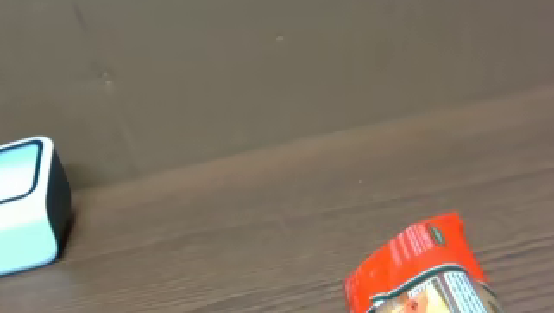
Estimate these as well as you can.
straight-line distance the spot at (95, 49) to the cardboard wall near (225, 2)	0.149 m
3D distance between the spot at (427, 64) and the spot at (492, 153)	0.139 m
the spot at (382, 49) to the spot at (421, 168) dist	0.153 m
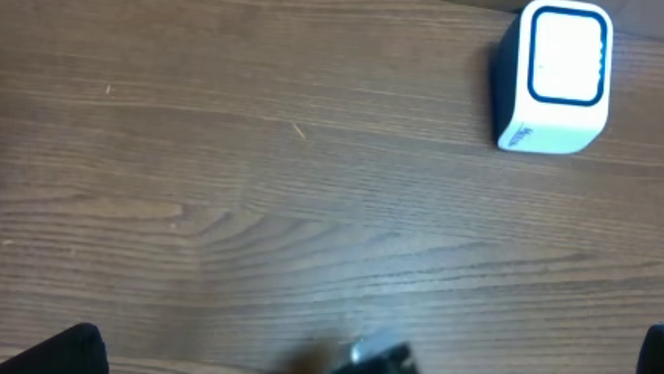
straight-line distance the spot at (86, 42) to the scanner near (560, 75)	0.432 m
3D distance between the spot at (622, 154) and the spot at (89, 106)	0.515 m
the spot at (233, 259) to the spot at (514, 343) dist	0.251 m
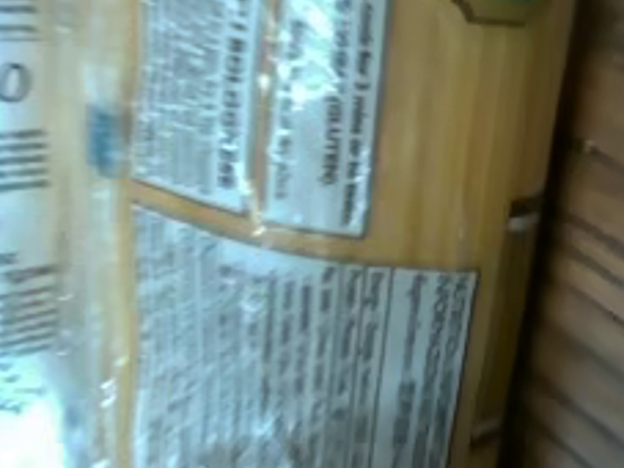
straight-line distance the spot at (465, 411) to the packet near (298, 196)	0.034 m
3D distance between the spot at (204, 257) and the spot at (479, 362)	0.036 m
the spot at (485, 128) to the spot at (61, 262) dist	0.076 m
